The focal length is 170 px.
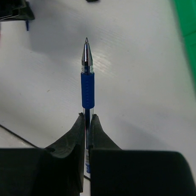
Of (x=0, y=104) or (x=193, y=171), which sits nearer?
(x=193, y=171)

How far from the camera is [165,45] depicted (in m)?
0.280

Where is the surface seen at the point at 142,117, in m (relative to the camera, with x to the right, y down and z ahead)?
(0.079, 0.034, 0.293)

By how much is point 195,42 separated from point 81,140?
0.234m

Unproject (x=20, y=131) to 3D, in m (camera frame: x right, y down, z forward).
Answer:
(-0.154, 0.067, 0.324)

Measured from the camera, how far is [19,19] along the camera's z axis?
0.263m

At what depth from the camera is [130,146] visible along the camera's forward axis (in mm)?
299

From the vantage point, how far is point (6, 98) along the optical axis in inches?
12.69

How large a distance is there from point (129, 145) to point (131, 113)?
2.31 inches

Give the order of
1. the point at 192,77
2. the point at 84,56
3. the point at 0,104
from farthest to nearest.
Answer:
the point at 0,104
the point at 192,77
the point at 84,56

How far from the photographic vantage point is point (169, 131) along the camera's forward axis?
289 millimetres

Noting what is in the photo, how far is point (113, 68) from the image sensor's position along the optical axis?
11.54 inches

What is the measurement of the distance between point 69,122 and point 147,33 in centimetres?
20.8

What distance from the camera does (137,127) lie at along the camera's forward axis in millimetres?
295

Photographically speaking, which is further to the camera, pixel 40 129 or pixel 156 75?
pixel 40 129

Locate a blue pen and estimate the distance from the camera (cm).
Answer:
(87, 82), 12.6 cm

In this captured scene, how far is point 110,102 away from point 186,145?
15.1cm

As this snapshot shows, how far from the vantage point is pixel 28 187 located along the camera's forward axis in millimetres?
29
